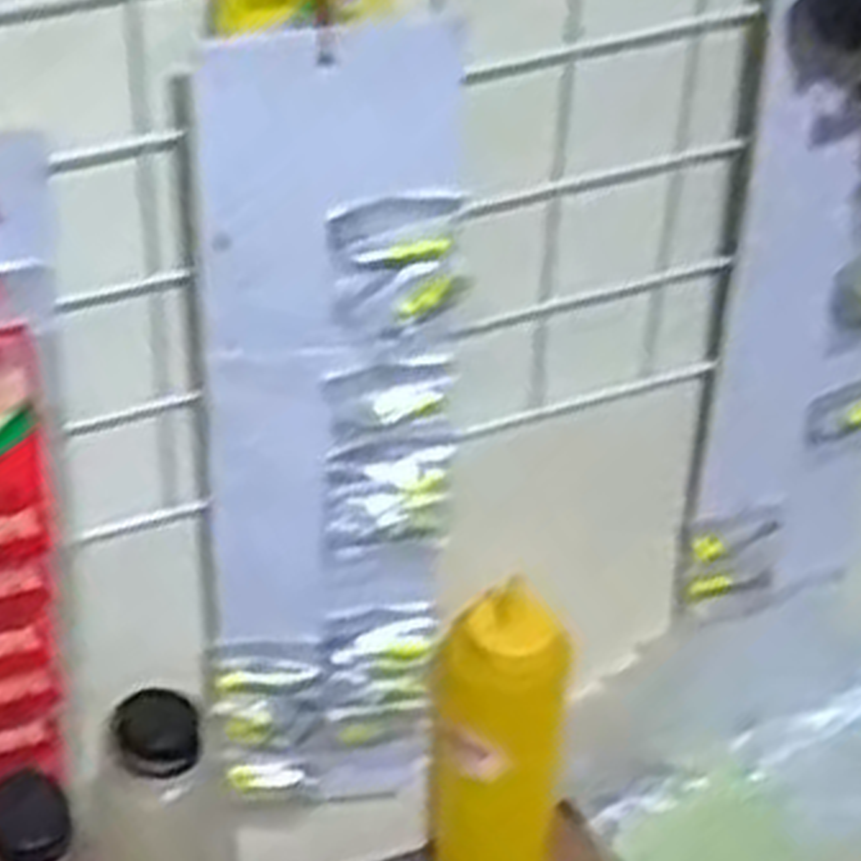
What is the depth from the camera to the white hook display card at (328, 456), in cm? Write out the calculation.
Edges: (328, 29), (328, 801)
True size across the view ≈ 32.6 cm
Size in the image = 801 - 29 = 772 px
Focal length ≈ 1800 px
Distance from the camera = focal length · true size / size in the image = 1800 · 32.6 / 772 = 76.0 cm
